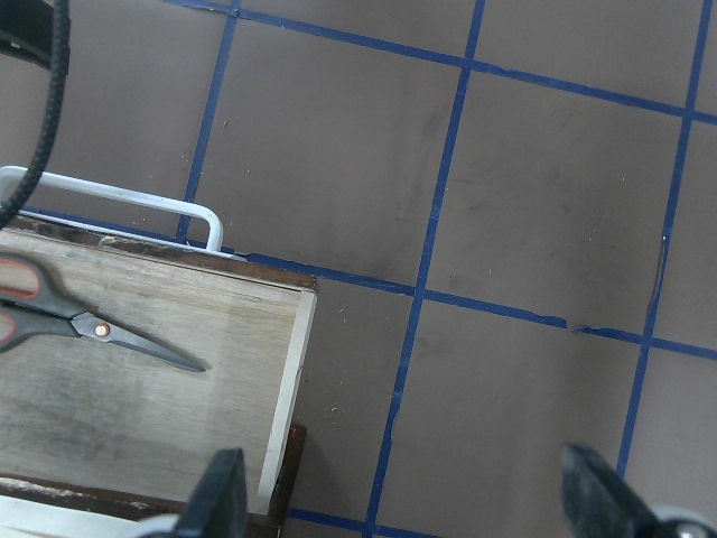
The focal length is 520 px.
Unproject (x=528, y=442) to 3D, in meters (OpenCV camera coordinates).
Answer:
(0.169, 0.172, 0.522)

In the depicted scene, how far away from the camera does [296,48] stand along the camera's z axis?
524 mm

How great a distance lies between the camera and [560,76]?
0.53 meters

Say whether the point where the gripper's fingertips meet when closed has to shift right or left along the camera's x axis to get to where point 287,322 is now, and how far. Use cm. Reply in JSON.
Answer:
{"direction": "left", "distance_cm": 6.7}

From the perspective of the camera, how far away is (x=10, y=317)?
0.38m

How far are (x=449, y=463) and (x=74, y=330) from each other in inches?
14.23

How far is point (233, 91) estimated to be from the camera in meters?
0.52

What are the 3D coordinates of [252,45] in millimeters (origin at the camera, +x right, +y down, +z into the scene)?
(-108, -227, 523)

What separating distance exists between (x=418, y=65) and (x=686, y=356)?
40.3 cm

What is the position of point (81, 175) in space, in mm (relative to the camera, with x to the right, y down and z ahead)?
(-277, -95, 515)

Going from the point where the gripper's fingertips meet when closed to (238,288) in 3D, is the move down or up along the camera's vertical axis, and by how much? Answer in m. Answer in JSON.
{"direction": "up", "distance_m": 0.045}

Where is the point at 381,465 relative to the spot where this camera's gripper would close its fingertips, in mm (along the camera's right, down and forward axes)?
(9, 136, 356)

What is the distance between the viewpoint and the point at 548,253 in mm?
527

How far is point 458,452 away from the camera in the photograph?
0.52 metres

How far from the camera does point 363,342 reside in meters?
0.52

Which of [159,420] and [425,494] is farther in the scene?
[425,494]

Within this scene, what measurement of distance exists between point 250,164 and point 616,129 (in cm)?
37.5

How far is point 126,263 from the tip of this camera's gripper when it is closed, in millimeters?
255

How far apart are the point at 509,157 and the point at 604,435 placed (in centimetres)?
29.7

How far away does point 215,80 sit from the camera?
20.53 inches

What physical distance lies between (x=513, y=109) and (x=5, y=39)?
431mm

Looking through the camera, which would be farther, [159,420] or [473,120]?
[473,120]

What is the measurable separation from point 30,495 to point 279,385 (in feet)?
0.54

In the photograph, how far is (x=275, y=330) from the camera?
0.39 m

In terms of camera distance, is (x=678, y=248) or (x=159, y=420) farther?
(x=678, y=248)
